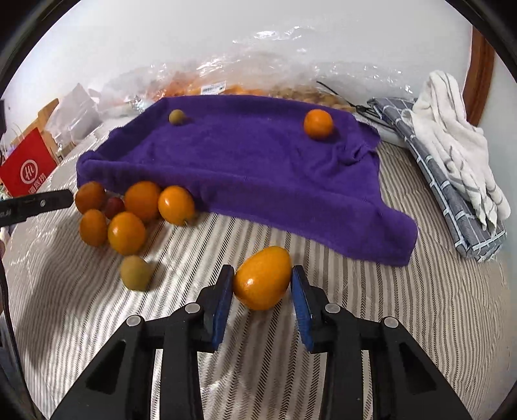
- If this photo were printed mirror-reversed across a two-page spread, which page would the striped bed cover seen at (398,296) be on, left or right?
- Left.
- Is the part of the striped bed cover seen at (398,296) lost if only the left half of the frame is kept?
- Yes.
